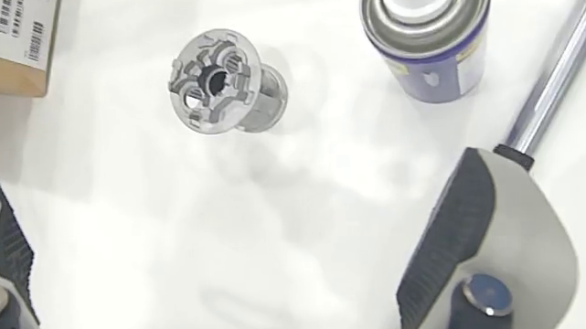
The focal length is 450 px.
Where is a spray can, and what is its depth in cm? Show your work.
Location: (431, 35)
Endpoints: (361, 21), (486, 21)
Apparent span = 486 - 361 = 125 px
Real span ≈ 4.3 cm
Distance = focal length · real span / apparent span = 450 · 4.3 / 125 = 15.5 cm
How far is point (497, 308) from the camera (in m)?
0.074
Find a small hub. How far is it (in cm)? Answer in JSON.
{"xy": [222, 83], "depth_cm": 24.0}
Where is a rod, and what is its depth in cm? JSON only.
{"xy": [572, 42], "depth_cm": 20.6}
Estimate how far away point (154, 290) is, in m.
0.319
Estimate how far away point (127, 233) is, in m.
0.335
